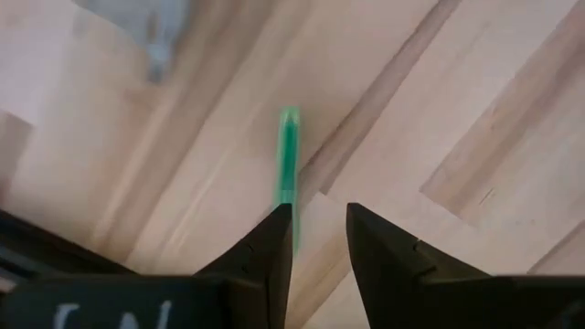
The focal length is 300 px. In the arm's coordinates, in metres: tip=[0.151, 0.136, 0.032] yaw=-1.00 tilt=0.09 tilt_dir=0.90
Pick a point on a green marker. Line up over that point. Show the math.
Green marker: pixel (289, 132)
Going straight down, the gripper lands at: (317, 177)
Offset right in the image: about -0.015 m
Offset up in the image: about 0.025 m
Image right, in the arm's axes = (cos(yaw), sin(yaw)) = (cos(-1.00), sin(-1.00)) = (0.540, -0.841)
Image up, in the arm's axes = (-sin(yaw), cos(yaw)) = (0.841, 0.540)
Move = offset right * image right + offset up * image up = -0.015 * (0.540, -0.841) + 0.025 * (0.841, 0.540) = (0.013, 0.026) m
Target = tip + move = (0.151, 0.136) + (0.013, 0.026) = (0.164, 0.162) m
Length of the move = sqrt(0.013^2 + 0.026^2) = 0.029 m
Lined up before moving (within 0.02 m)? 0.029 >= 0.02, so no
